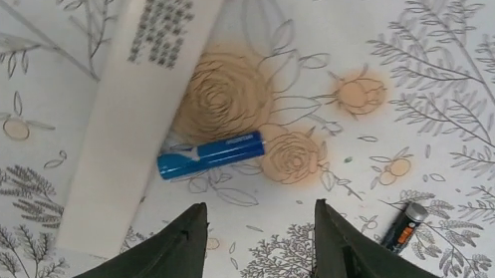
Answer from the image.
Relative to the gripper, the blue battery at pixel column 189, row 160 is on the left.
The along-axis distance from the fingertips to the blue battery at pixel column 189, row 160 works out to 1.7 centimeters.
